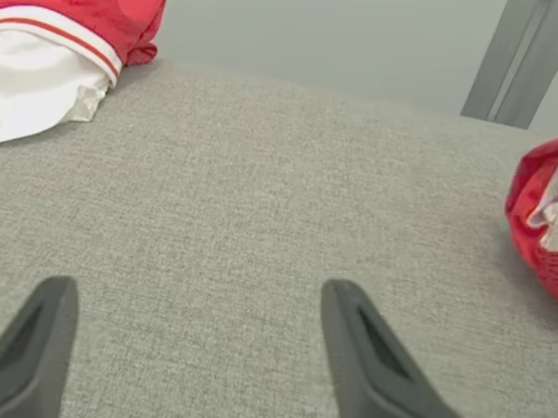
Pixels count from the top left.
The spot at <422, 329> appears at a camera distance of 24.3 cm.
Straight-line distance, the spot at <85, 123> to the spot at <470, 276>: 20.9 cm.
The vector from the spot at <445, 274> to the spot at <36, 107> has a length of 21.9 cm.
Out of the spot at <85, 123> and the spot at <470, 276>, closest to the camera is the spot at <470, 276>.
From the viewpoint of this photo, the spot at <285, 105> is 40.1 cm away.
